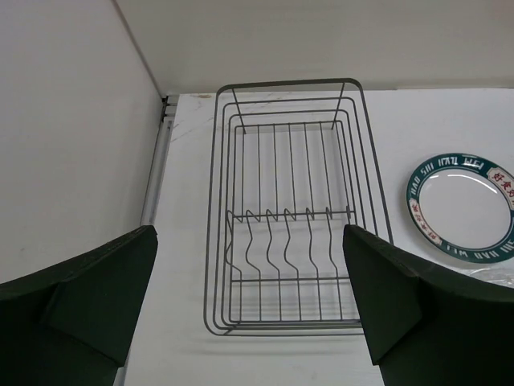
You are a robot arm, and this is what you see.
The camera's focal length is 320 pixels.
the dish rack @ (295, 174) along-axis offset from fingertips: 31.9 cm
the dish rack left-right offset relative to the gripper: right: 7.3 cm
